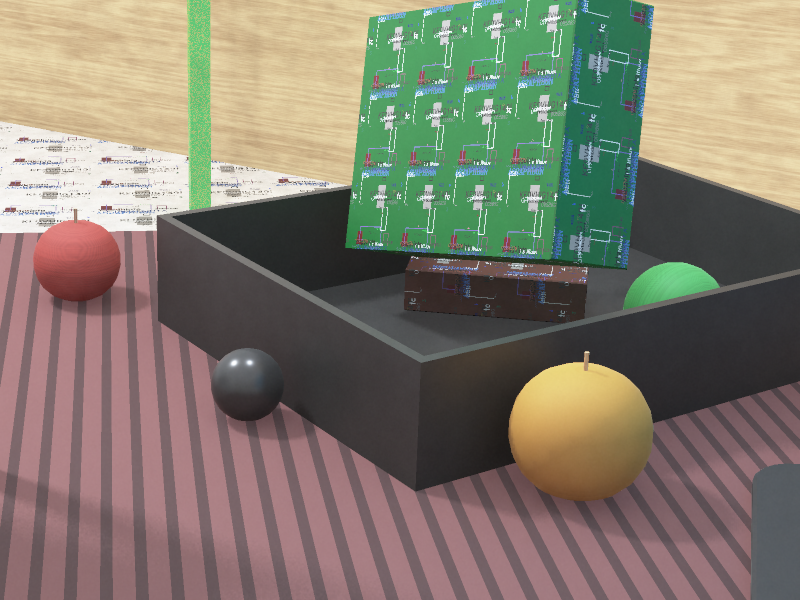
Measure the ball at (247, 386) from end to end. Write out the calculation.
Actual size ≈ 4.2 cm
Edges: (247, 348), (247, 420)
Size in the image = 420 - 348 = 72 px
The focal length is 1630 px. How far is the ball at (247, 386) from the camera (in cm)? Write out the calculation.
Depth = focal length × actual size / size in the image = 1630 × 4.2 / 72 = 95.1 cm
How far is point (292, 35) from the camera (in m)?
4.413
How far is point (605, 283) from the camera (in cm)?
120.3
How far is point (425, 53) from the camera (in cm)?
105.6
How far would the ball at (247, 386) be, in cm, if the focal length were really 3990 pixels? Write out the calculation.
Depth = focal length × actual size / size in the image = 3990 × 4.2 / 72 = 232.8 cm
